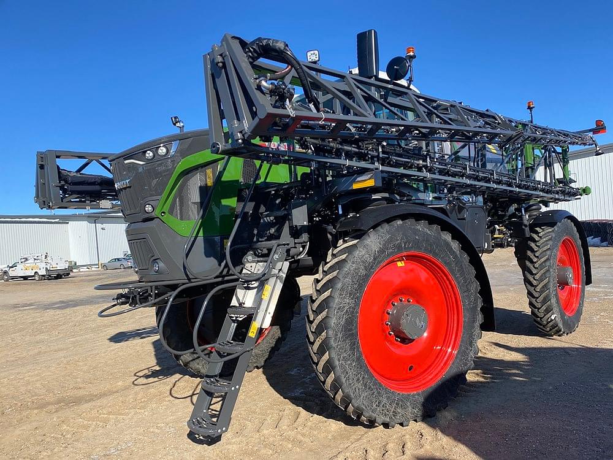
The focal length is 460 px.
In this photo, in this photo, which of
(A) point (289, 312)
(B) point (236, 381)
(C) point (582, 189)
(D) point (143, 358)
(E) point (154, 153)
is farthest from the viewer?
(C) point (582, 189)

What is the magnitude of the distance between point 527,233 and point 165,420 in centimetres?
490

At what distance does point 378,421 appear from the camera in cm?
315

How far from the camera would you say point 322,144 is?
11.6 ft

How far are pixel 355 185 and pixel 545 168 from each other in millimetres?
4394

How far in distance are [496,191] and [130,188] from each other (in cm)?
404

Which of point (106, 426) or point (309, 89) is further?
point (106, 426)

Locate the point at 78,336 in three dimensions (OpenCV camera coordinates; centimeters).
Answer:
(-437, 204, 874)

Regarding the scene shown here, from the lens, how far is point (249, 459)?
3.02 meters

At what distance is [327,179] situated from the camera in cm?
414

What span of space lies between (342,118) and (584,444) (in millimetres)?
2599

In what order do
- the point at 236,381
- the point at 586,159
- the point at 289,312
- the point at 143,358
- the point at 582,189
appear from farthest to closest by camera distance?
1. the point at 586,159
2. the point at 582,189
3. the point at 143,358
4. the point at 289,312
5. the point at 236,381

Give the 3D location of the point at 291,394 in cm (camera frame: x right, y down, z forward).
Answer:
(-14, 152, 423)

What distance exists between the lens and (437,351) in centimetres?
383

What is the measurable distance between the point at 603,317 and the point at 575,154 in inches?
887

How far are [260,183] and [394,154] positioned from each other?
1278 mm

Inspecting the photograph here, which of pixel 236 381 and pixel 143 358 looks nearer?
pixel 236 381

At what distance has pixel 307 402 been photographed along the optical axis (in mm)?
3939

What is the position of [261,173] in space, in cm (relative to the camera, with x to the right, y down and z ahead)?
(-43, -54, 432)

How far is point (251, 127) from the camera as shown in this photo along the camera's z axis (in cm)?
286

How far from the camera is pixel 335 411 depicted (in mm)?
3670

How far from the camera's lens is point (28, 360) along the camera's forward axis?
22.7ft

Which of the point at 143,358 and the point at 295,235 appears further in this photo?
the point at 143,358
